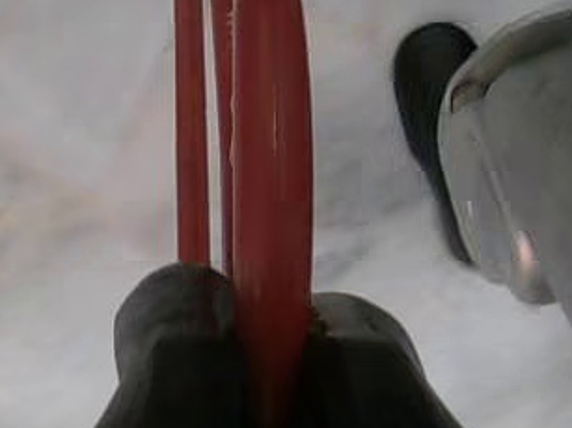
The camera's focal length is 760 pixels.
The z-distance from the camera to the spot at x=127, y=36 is 619 millimeters.
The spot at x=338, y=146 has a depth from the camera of 632 millimeters.
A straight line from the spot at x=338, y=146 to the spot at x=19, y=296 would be 308 millimeters long.
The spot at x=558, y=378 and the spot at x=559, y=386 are 7 millimeters apart.
